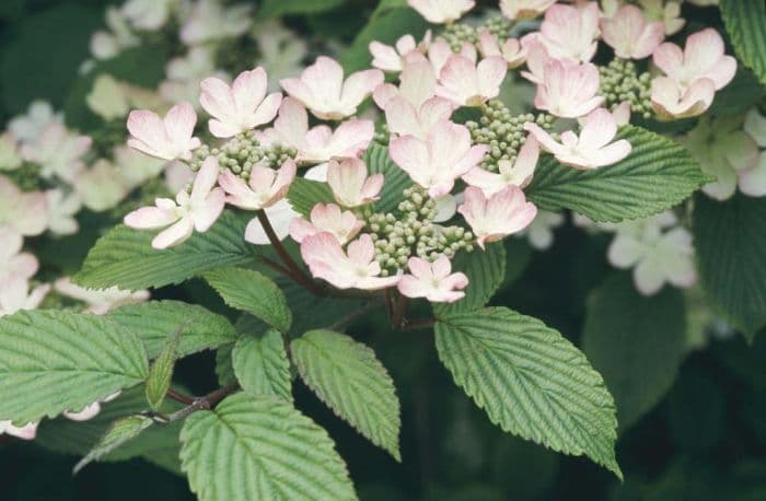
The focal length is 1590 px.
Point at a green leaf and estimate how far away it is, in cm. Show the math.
Location: (530, 382)
Edges: (444, 316), (622, 474)
Apparent size = sqrt((622 - 444)^2 + (474 - 316)^2) = 238 px
Actual size ≈ 7.6 cm
Depth = focal length * actual size / apparent size = 1590 * 7.6 / 238 = 50.8 cm
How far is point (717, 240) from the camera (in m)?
0.645
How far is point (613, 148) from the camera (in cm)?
52.7
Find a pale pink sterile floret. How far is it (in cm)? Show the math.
Location: (316, 136)
Edges: (260, 132), (369, 142)
Apparent size = sqrt((369 - 260)^2 + (142 - 132)^2) = 109 px
Actual size ≈ 3.7 cm
Depth = focal length * actual size / apparent size = 1590 * 3.7 / 109 = 54.0 cm
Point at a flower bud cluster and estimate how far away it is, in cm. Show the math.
Location: (414, 233)
Edges: (370, 233), (471, 233)
Apparent size = 471 - 370 = 101 px
Actual size ≈ 3.3 cm
Depth = focal length * actual size / apparent size = 1590 * 3.3 / 101 = 52.0 cm
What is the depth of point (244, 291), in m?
0.522
